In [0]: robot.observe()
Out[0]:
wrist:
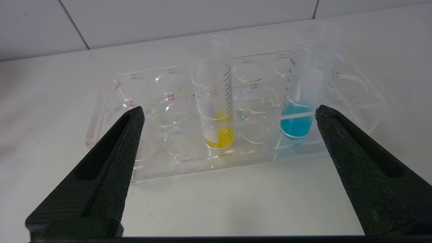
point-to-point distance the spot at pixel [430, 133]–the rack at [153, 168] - 30.7 centimeters
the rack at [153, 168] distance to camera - 23.2 centimeters
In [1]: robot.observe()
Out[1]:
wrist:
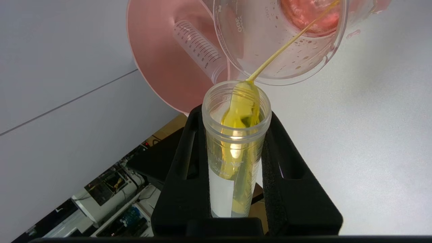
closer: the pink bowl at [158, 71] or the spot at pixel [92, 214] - The pink bowl at [158, 71]
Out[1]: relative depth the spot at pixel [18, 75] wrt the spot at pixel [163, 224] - 20.3 centimeters
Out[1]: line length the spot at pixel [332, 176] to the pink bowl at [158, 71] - 27.8 centimeters
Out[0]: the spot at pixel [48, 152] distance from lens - 25.7 centimeters
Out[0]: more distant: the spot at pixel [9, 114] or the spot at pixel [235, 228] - The spot at pixel [9, 114]
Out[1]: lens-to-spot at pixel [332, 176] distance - 29.4 centimeters
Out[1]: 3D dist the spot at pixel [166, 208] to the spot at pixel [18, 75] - 31.3 centimeters
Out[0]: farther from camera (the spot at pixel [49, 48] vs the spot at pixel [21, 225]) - The spot at pixel [49, 48]
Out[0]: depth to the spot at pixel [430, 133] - 23.9 centimeters
